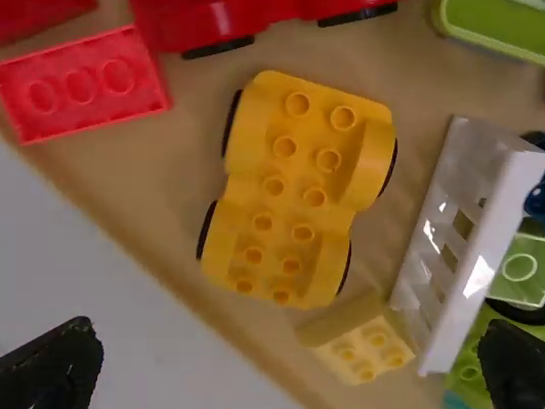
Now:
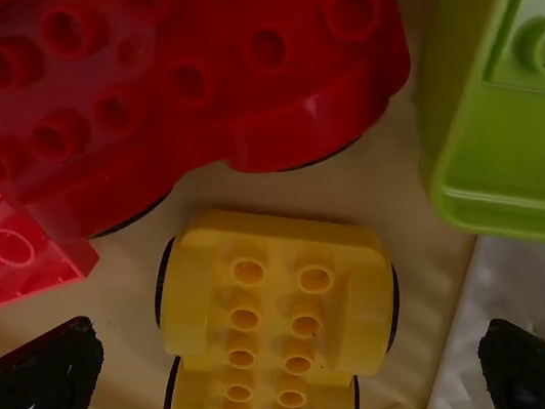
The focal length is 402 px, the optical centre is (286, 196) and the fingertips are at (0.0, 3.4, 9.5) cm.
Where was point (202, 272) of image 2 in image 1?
[266, 100]
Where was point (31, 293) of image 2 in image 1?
[118, 120]
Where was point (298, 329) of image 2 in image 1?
[323, 162]
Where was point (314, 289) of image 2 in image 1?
[341, 126]
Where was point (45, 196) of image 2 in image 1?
[182, 12]
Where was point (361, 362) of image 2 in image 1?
[363, 194]
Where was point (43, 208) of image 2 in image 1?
[175, 22]
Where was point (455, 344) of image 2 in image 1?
[422, 218]
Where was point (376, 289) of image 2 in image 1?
[383, 139]
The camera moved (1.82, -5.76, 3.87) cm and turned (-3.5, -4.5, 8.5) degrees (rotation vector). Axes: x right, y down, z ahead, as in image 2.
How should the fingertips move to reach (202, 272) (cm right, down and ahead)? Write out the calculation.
Match in image 1: (266, 100)
Lens distortion: small
With the camera's turn undone = (266, 100) rotated by (3.5, 4.5, -8.5) degrees = (281, 76)
Disparity in y = 76 - 272 = -196 px
Pixels from centre = 76 - 196 = -120 px
Depth = (focal length × move down - pixels from centre × move ahead) / disparity = (402 × (-5.76) - (-120) × 3.87) / (-196) = (-2315.52 - (-464.4)) / (-196) = -1851.12 / (-196) = 9.4 cm
Right of the camera = (x - centre x) × depth / focal length = (202 - 286) × 9.4 / 402 = -2.0 cm
Down from the camera = (y - centre y) × depth / focal length = (272 - 196) × 9.4 / 402 = 1.8 cm
Offset = (right, down, depth) - fingertips = (-2.0, 1.8, 9.4) - (0.0, 3.4, 9.5) = (-2.0, -1.6, -0.1) cm
If I closed now, would that point be between the fingertips? maybe
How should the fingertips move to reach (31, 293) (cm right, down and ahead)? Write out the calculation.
Match in image 1: (118, 120)
Lens distortion: small
With the camera's turn undone = (118, 120) rotated by (3.5, 4.5, -8.5) degrees = (141, 120)
Disparity in y = 120 - 293 = -173 px
Pixels from centre = 120 - 196 = -76 px
Depth = (focal length × move down - pixels from centre × move ahead) / disparity = (402 × (-5.76) - (-76) × 3.87) / (-173) = (-2315.52 - (-294.12)) / (-173) = -2021.4 / (-173) = 11.7 cm
Right of the camera = (x - centre x) × depth / focal length = (31 - 286) × 11.7 / 402 = -7.4 cm
Down from the camera = (y - centre y) × depth / focal length = (293 - 196) × 11.7 / 402 = 2.8 cm
Offset = (right, down, depth) - fingertips = (-7.4, 2.8, 11.7) - (0.0, 3.4, 9.5) = (-7.4, -0.6, 2.2) cm
If I closed now, would that point be between the fingertips? no
